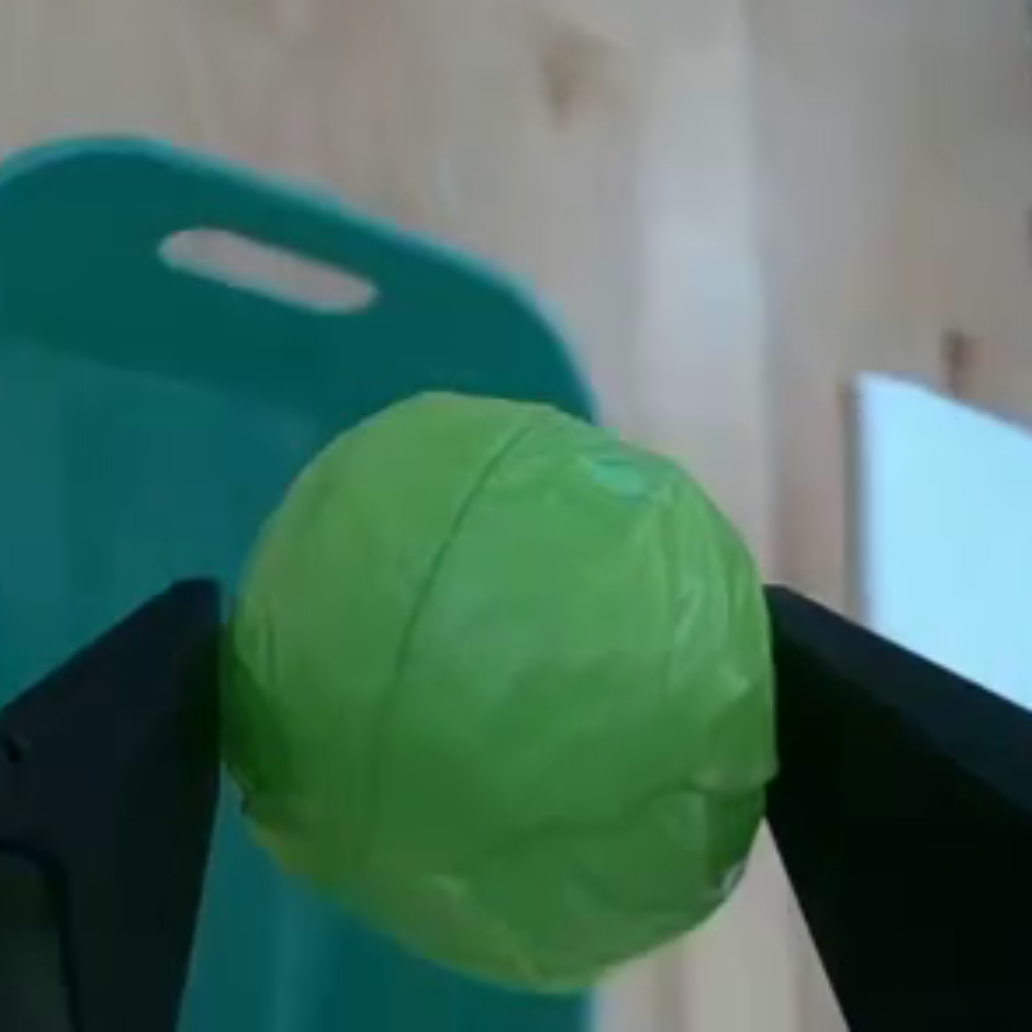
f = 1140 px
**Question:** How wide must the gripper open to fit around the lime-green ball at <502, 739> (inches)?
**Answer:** About 1.8 inches.

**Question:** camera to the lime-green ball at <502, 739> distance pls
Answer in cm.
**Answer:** 8.4 centimetres from the camera.

